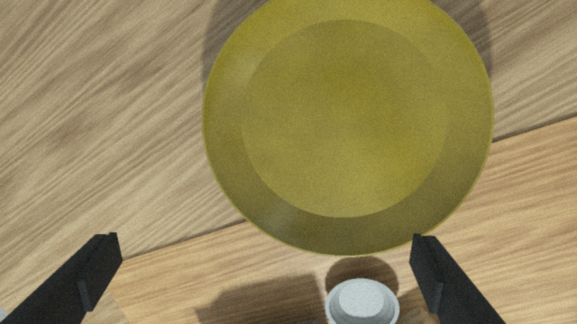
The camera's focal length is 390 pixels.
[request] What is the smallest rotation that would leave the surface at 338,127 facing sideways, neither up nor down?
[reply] 90 deg
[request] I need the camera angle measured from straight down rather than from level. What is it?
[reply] 22 deg
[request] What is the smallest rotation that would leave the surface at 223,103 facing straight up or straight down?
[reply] 41 deg
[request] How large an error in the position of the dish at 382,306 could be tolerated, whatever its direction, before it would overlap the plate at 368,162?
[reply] 26 mm
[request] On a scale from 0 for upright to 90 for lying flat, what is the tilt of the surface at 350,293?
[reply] 90 deg
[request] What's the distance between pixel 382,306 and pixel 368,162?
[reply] 120 mm
